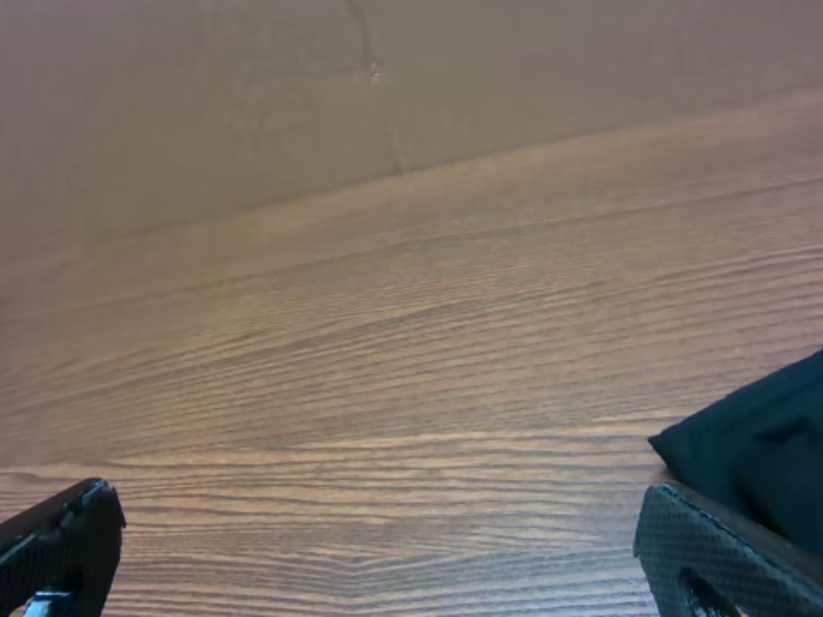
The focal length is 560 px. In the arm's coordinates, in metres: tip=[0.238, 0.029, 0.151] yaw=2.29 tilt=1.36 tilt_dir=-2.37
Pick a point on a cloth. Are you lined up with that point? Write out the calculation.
Cloth: pixel (808, 451)
Going straight down, the gripper lands: below the image
Gap right in the image ≈ 0.149 m
Gap up in the image ≈ 0.098 m
Image right, in the arm's axes = (cos(yaw), sin(yaw)) = (cos(2.29), sin(2.29)) = (-0.659, 0.752)
Image up, in the arm's axes = (-sin(yaw), cos(yaw)) = (-0.752, -0.659)
Move = gap right · image right + gap up · image up = 0.149 · (-0.659, 0.752) + 0.098 · (-0.752, -0.659) = (-0.172, 0.047) m
Goal = tip + move = (0.238, 0.029) + (-0.172, 0.047) = (0.066, 0.076) m
Length of the move = √((-0.172)² + 0.047²) = 0.178 m
Lined up (within 0.02 m)? 0.178 ≥ 0.02, so no
